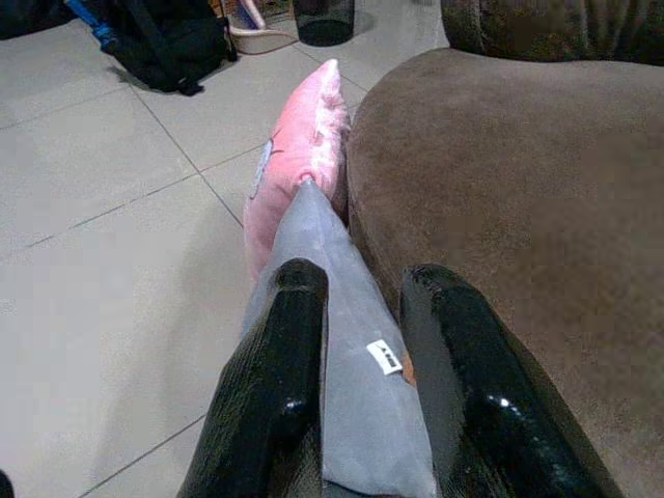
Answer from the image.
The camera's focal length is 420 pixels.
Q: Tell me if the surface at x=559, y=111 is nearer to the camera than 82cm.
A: yes
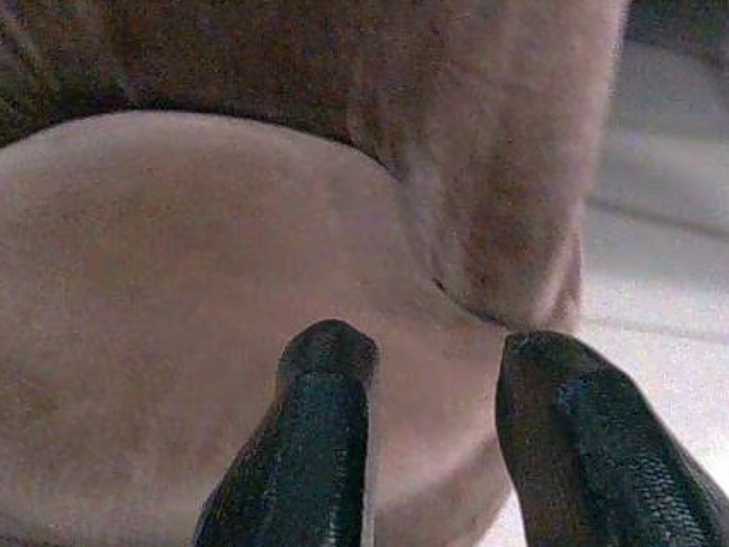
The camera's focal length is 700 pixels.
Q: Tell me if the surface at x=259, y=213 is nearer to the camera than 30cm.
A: no
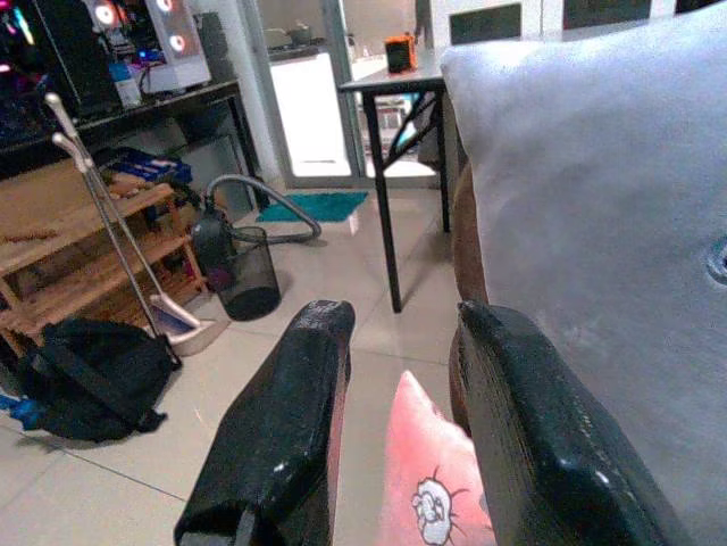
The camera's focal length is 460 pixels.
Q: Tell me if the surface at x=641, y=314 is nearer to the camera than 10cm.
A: no
